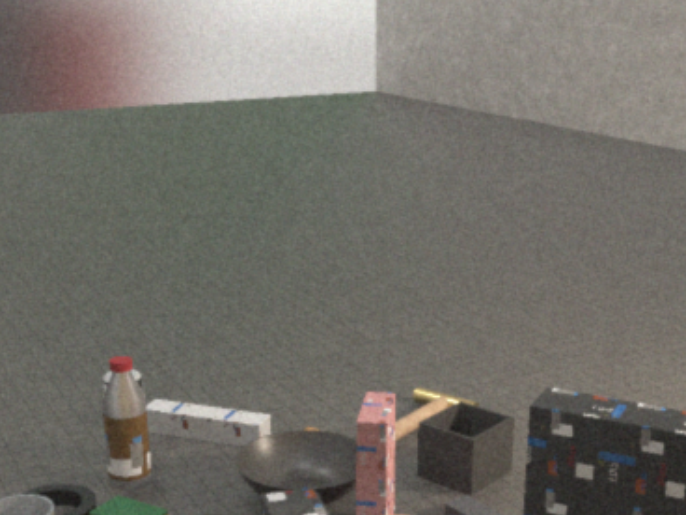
Query: What's the z-distance of the box at [205, 422] from the camera? Measure in m.
Result: 1.59 m
Query: What's the z-distance of the point at [116, 482] from the camera? Measure in m.
Result: 1.44 m
Query: What's the z-distance of the point at [465, 446] from the camera? Measure in m.
Result: 1.42 m
Query: What's the z-distance of the point at [502, 430] from the camera? Measure in m.
Result: 1.46 m
